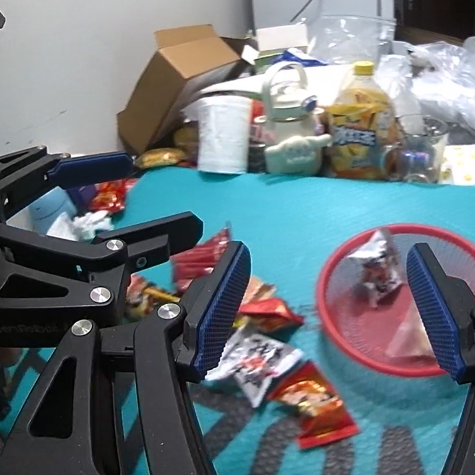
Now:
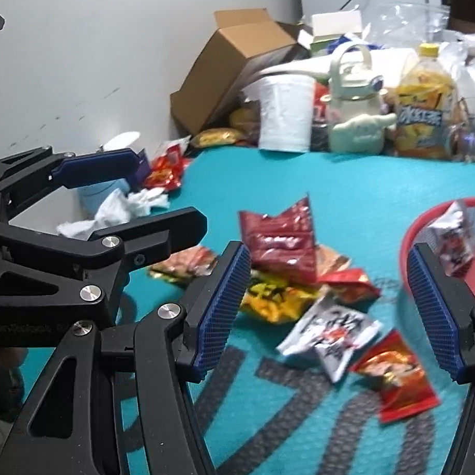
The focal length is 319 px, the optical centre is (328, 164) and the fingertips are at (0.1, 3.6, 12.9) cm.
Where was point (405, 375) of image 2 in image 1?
[321, 404]
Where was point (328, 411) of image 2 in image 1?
[252, 434]
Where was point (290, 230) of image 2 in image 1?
[211, 260]
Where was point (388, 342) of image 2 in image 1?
[305, 372]
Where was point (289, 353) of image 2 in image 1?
[212, 378]
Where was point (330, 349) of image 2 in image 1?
[248, 377]
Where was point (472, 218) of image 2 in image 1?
[398, 245]
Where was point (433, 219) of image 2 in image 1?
[356, 248]
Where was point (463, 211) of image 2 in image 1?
[387, 239]
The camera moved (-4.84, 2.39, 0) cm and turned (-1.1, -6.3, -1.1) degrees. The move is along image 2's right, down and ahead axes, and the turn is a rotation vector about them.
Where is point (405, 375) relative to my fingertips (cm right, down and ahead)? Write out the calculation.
Match in image 1: (321, 404)
Lens distortion: too large to triangulate
Estimated depth ≈ 21.1 cm
Right of the camera ≈ 6.2 cm
Down from the camera ≈ 16.9 cm
Offset = (right, down, depth) − fingertips = (6.2, 16.9, 21.1) − (0.1, 3.6, 12.9) = (6.1, 13.3, 8.2) cm
Between the fingers? no
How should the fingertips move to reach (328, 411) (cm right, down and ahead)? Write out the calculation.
Match in image 1: (252, 434)
Lens distortion: too large to triangulate
Estimated depth ≈ 20.7 cm
Right of the camera ≈ 0.0 cm
Down from the camera ≈ 20.5 cm
Offset = (right, down, depth) − fingertips = (0.0, 20.5, 20.7) − (0.1, 3.6, 12.9) = (-0.1, 16.9, 7.8) cm
Between the fingers? no
